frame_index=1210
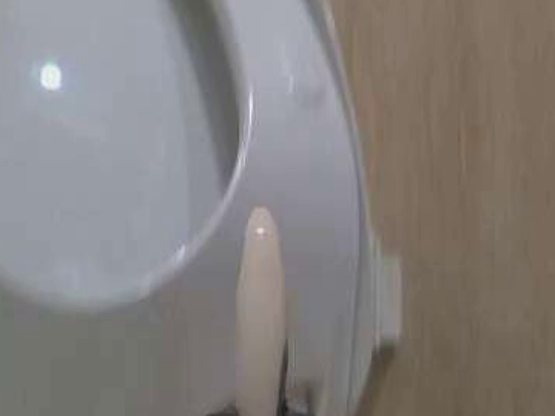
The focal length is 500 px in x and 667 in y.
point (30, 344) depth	0.24m
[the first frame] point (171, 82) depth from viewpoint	0.39m
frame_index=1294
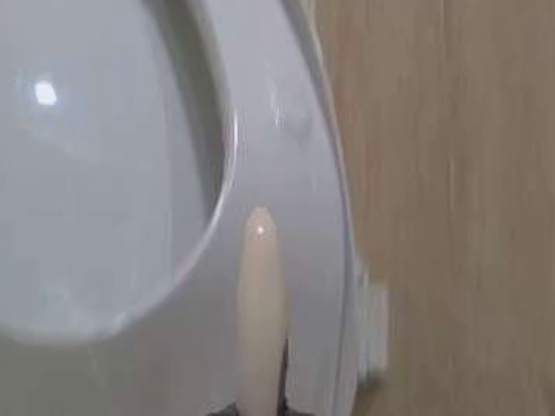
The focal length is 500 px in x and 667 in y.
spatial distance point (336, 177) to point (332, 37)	0.54m
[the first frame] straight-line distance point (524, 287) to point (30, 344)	0.47m
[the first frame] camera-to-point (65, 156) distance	0.33m
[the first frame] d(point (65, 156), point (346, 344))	0.21m
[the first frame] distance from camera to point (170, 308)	0.27m
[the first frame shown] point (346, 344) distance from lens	0.34m
